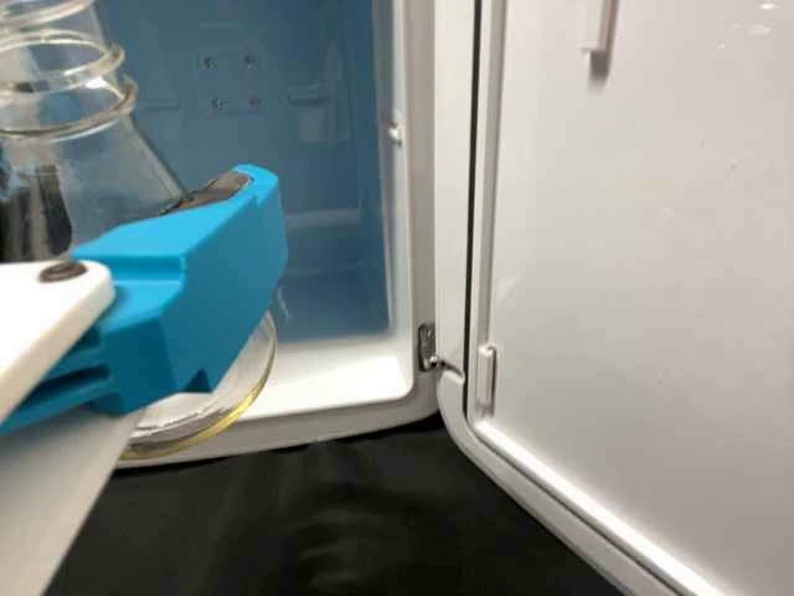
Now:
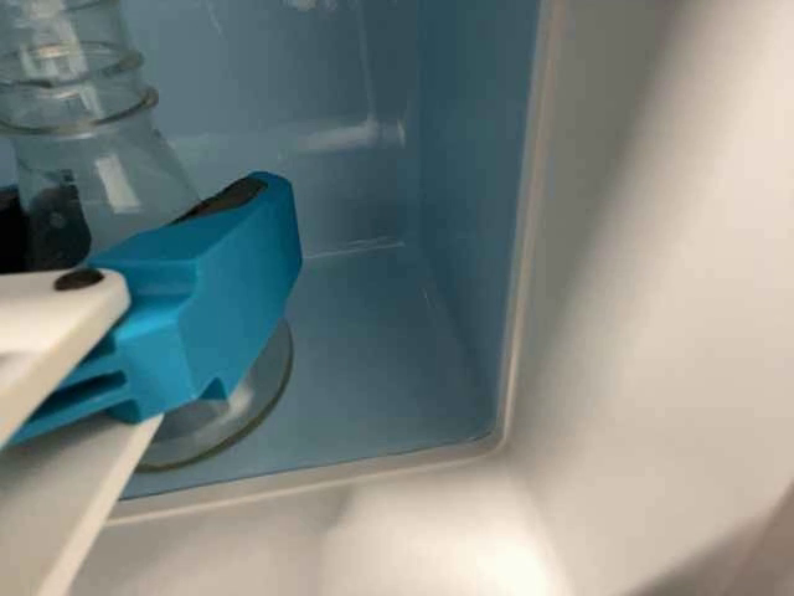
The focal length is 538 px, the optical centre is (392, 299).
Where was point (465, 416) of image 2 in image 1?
[378, 325]
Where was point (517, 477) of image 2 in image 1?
[394, 337]
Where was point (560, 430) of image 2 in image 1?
[398, 299]
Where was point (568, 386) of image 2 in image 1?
[396, 279]
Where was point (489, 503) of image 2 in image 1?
[383, 350]
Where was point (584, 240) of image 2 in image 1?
[392, 226]
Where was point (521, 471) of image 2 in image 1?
[395, 334]
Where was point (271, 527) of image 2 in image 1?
[293, 359]
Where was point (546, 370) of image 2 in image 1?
[394, 280]
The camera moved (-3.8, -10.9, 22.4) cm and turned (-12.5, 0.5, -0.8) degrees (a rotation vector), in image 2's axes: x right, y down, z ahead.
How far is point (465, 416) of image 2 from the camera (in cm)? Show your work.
In image 1: (378, 325)
Lens distortion: small
With the camera's turn undone = (378, 325) rotated by (12.5, -0.5, 0.8) degrees = (374, 206)
Disparity in y = 206 - 416 = -210 px
Pixels from centre = 206 - 299 = -93 px
Depth = (focal length * move down - pixels from centre * move ahead) / disparity = (538 * (-10.9) - (-93) * 22.4) / (-210) = (-5864.2 - (-2083.2)) / (-210) = -3781 / (-210) = 18.0 cm
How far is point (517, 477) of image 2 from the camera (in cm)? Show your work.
In image 1: (394, 337)
Lens distortion: small
With the camera's turn undone = (394, 337) rotated by (12.5, -0.5, 0.8) degrees = (390, 219)
Disparity in y = 219 - 477 = -258 px
Pixels from centre = 219 - 299 = -80 px
Depth = (focal length * move down - pixels from centre * move ahead) / disparity = (538 * (-10.9) - (-80) * 22.4) / (-258) = (-5864.2 - (-1792)) / (-258) = -4072.2 / (-258) = 15.8 cm
